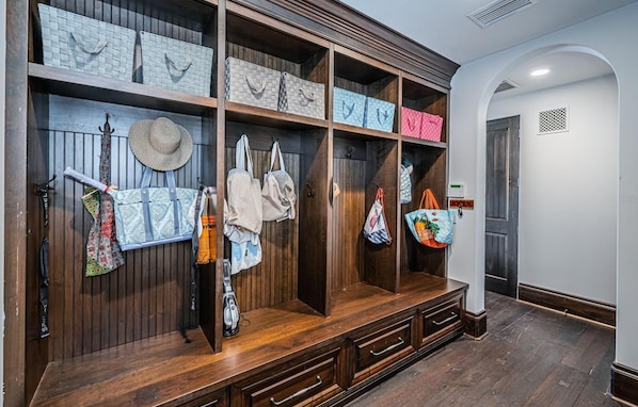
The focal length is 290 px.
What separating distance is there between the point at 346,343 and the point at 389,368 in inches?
20.5

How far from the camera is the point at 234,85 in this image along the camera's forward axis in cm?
167

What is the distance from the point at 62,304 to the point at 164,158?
2.95ft

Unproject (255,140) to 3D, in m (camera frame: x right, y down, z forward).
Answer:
(-0.45, -0.45, 2.08)

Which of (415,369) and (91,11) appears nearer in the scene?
(91,11)

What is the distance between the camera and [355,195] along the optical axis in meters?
2.75

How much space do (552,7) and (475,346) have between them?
271 cm

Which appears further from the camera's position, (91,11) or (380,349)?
(380,349)

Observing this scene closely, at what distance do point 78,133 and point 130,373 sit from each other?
1217mm

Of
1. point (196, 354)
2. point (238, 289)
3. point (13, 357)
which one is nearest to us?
point (13, 357)

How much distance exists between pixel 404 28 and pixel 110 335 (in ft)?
9.39

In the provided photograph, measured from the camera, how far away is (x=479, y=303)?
2859 millimetres

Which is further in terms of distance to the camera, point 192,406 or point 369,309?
point 369,309

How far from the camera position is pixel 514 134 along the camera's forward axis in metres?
3.89

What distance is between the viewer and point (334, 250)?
2.62 m

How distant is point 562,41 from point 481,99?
68 centimetres

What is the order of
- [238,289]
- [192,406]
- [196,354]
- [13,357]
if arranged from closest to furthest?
[13,357] < [192,406] < [196,354] < [238,289]

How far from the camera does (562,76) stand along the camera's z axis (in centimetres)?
328

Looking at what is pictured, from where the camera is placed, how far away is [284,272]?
2297 millimetres

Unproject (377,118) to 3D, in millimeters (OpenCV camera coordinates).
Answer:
(469, -688, 2379)

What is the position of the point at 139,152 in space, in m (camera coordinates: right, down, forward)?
(-0.99, -0.28, 1.60)

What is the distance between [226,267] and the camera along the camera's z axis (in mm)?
1783

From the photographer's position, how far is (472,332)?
2813mm
